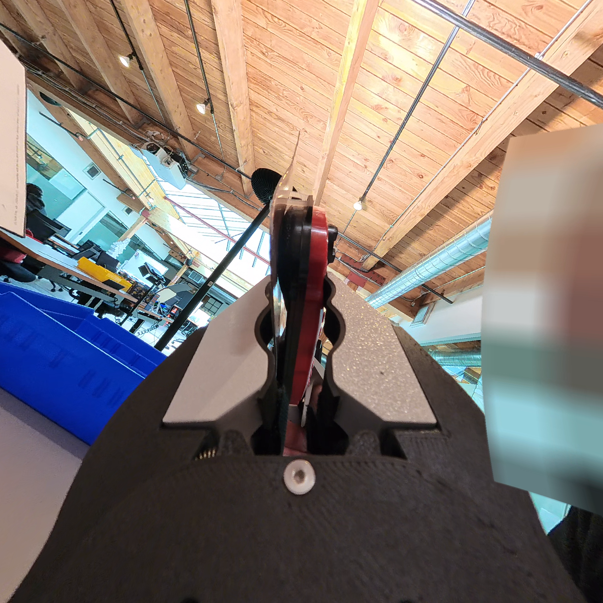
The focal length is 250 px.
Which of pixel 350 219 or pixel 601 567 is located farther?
pixel 350 219

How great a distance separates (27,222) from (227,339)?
160.39 inches

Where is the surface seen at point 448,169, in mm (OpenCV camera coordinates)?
(1341, -1204, 2306)

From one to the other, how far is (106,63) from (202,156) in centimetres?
162.2

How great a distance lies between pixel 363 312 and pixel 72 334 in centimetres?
40.9

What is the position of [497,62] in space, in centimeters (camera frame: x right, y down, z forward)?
(135.6, -165.5, 175.5)

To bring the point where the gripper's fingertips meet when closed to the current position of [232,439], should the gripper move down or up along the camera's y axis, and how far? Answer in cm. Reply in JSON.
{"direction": "down", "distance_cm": 4.7}

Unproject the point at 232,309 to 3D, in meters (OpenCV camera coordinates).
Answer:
(-0.028, 0.003, 0.102)

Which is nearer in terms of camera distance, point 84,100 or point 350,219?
point 350,219

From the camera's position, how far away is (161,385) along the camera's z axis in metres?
0.072

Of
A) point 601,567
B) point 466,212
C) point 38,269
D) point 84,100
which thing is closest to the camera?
point 601,567

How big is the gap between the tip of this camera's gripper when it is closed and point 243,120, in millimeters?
3961

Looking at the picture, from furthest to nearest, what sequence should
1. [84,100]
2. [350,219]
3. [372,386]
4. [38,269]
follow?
[84,100] > [350,219] > [38,269] > [372,386]

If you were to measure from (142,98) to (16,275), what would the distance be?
3732 mm

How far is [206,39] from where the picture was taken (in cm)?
277.0

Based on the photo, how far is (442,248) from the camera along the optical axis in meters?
2.387

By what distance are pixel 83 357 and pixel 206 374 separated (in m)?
0.372

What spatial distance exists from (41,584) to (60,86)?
6.786 m

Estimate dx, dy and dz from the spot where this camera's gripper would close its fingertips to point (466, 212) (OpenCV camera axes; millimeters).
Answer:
(1850, -984, 2679)

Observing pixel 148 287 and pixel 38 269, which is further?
pixel 148 287

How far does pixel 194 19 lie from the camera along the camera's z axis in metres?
2.651

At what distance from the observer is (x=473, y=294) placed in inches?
127.51

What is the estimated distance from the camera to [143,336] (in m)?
3.840

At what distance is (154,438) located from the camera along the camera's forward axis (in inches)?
2.33

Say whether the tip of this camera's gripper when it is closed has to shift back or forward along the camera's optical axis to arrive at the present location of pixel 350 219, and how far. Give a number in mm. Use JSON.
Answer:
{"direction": "forward", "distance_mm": 3817}

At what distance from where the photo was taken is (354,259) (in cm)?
455.1

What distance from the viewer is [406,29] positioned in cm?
186.0
